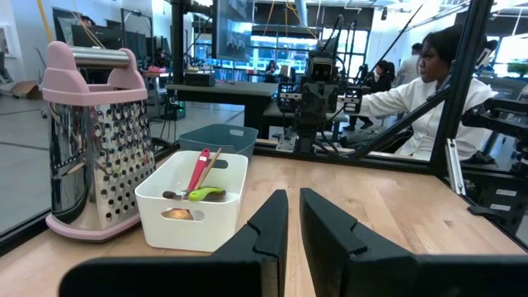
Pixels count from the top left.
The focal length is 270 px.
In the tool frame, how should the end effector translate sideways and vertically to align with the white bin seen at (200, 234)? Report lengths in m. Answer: The in-plane displacement from the gripper axis to the white bin seen at (200, 234) amounts to 0.098 m to the left and 0.169 m down.
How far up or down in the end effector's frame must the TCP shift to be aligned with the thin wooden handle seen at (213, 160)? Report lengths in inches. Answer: The TCP, moving up or down in the tool frame to center on the thin wooden handle seen at (213, 160), needs to go 5.0 in down.
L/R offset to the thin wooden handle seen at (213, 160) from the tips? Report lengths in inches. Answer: About 4.2 in to the left.
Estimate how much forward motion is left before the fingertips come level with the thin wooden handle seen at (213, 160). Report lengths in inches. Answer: That'd be 14.0 in.
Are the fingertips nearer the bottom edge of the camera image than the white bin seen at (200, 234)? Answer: No.
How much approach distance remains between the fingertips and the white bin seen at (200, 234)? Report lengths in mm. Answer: The white bin seen at (200, 234) is 199 mm ahead.
